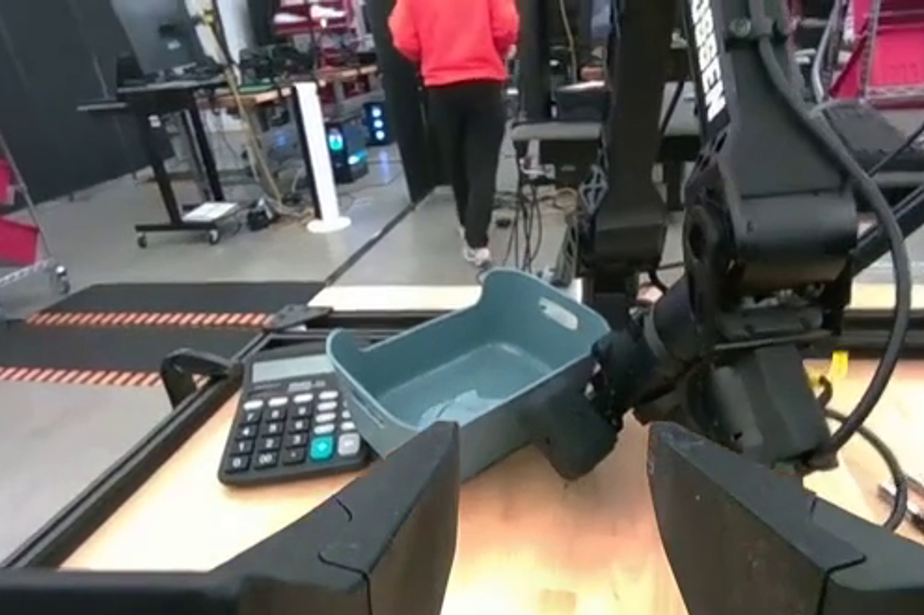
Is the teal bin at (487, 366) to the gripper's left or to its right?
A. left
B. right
A
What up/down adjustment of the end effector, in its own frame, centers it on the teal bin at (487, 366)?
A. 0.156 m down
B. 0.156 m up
A
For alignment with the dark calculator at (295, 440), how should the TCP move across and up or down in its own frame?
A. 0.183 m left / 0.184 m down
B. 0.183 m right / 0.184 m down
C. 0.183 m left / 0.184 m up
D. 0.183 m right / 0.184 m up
A
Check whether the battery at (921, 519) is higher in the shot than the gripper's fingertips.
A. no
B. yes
A
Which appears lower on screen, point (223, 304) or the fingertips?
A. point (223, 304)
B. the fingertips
B
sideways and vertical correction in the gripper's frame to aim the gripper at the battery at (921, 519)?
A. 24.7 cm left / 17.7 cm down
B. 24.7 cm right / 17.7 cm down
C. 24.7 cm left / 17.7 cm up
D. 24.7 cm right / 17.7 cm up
B
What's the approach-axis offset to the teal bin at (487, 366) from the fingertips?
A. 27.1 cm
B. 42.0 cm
B
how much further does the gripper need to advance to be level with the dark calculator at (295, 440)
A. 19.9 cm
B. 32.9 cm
B
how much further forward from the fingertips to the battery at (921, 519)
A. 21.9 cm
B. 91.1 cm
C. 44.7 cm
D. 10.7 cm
A
